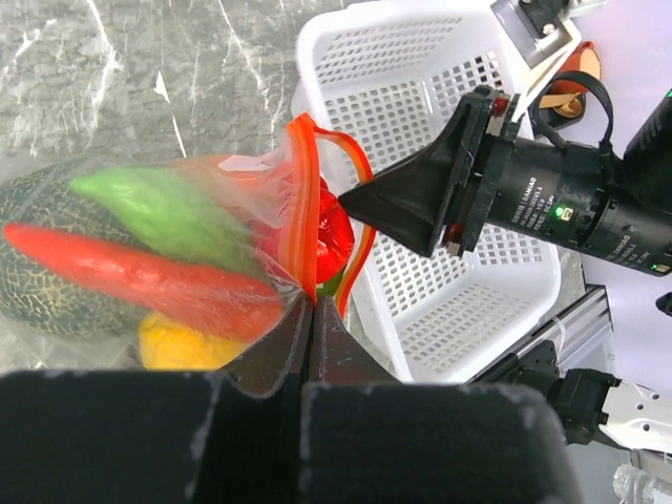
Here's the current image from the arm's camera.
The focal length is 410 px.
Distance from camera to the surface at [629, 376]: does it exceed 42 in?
no
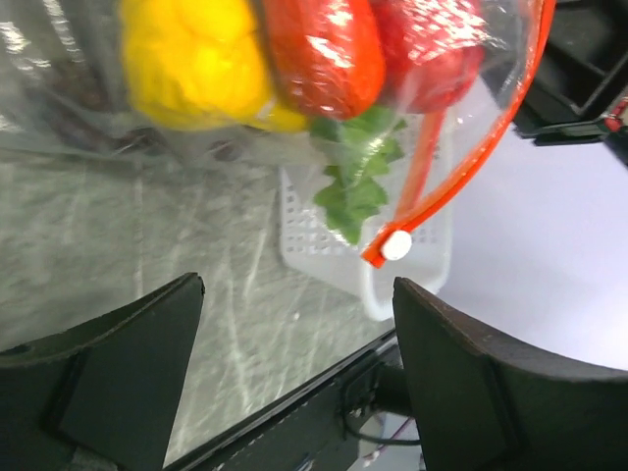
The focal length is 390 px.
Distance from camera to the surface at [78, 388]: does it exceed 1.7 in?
yes
